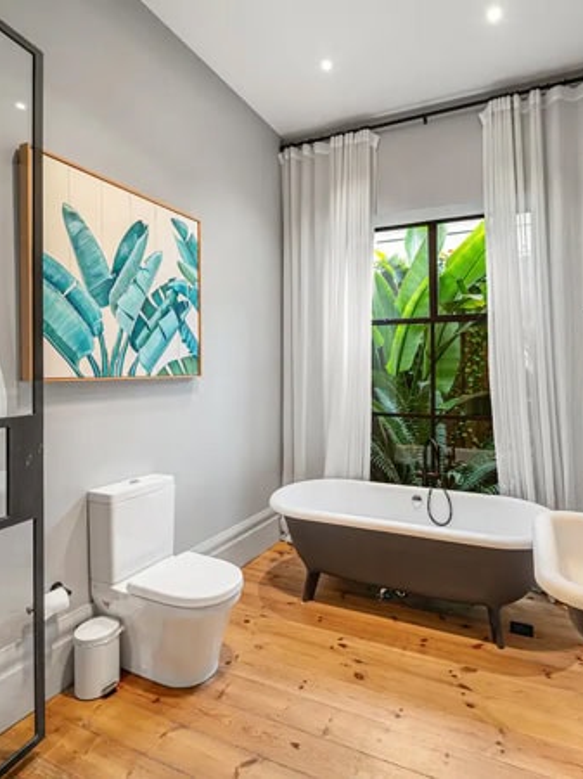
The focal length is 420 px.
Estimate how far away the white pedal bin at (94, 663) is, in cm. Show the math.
Edges: (98, 615), (94, 699)
Real size ≈ 35.1 cm
Apparent size = √((98 - 94)² + (699 - 615)²) = 84 px
Depth = focal length · real size / apparent size = 420 · 35.1 / 84 = 175.5 cm
